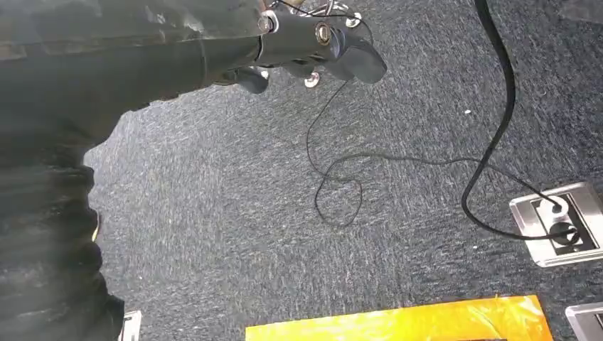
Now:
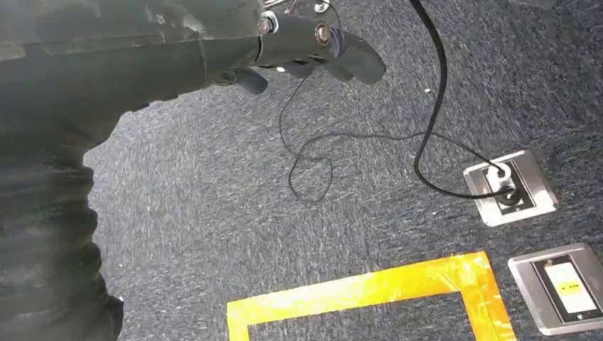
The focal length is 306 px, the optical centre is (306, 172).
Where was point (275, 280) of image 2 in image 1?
[297, 308]
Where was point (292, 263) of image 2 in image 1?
[316, 290]
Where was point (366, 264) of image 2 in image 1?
[397, 298]
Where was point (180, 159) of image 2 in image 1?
[204, 173]
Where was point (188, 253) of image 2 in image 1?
[208, 270]
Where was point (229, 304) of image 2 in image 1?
[247, 329]
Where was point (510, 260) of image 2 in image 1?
[568, 308]
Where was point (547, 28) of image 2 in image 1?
out of view
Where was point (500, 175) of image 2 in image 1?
[556, 210]
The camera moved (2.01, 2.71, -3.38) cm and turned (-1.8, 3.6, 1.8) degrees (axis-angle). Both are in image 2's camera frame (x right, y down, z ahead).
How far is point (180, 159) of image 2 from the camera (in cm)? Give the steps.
Match in image 1: (204, 173)
Lens distortion: small
Corrected for the turn = (204, 173) rotated by (1.8, -3.6, -1.8) degrees = (182, 167)
Disparity in y = 167 - 159 = 8 px, too small to triangulate
Estimated depth ≈ 99.9 cm
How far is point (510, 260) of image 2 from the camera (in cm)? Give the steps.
Match in image 1: (568, 308)
Lens distortion: small
Corrected for the turn = (568, 308) rotated by (1.8, -3.6, -1.8) degrees = (537, 283)
Disparity in x = 537 - 510 = 27 px
Pixels from centre = 537 - 306 = 231 px
Depth = (focal length * move right - pixels from centre * move ahead) / disparity = (306 * 2.01 - 231 * (-3.38)) / 27 = (615.06 - (-780.78)) / 27 = 1395.84 / 27 = 51.7 cm
